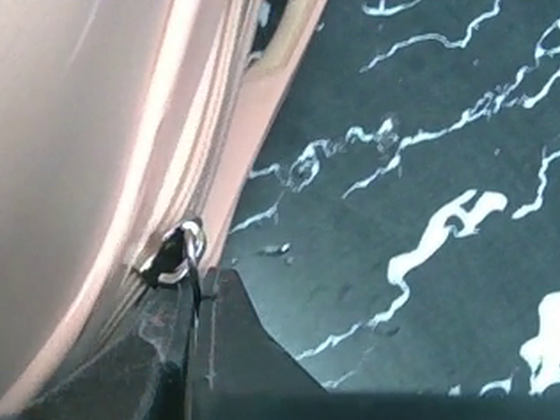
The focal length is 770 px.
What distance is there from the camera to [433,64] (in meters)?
0.289

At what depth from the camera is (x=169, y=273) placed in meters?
0.134

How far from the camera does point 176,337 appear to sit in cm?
10.7

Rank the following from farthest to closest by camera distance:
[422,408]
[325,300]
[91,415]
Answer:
[325,300], [91,415], [422,408]

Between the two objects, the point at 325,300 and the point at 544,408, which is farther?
the point at 325,300

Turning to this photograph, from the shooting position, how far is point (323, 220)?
0.267m

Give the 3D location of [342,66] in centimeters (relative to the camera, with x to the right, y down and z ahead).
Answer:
(2.3, -5.3, 28.3)

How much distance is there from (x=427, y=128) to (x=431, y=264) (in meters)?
0.050

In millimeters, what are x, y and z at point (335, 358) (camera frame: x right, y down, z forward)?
(18, 49, 256)

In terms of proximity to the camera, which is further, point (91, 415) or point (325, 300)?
point (325, 300)

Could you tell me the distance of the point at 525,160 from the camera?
0.284 meters

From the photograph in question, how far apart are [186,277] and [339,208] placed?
14.0 cm

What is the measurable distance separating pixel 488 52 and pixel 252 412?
277 millimetres

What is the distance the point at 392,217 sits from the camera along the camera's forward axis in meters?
0.271

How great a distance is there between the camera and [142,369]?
9.2cm

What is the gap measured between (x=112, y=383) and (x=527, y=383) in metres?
0.206

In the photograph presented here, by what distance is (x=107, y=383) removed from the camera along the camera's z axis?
87 mm

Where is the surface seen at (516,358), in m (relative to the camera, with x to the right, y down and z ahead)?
(0.079, 0.050, 0.264)

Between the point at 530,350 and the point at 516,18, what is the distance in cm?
12.6

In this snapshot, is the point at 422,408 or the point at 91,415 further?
the point at 91,415

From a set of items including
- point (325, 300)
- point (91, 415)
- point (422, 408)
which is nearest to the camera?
point (422, 408)

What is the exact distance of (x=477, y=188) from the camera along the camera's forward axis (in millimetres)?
278
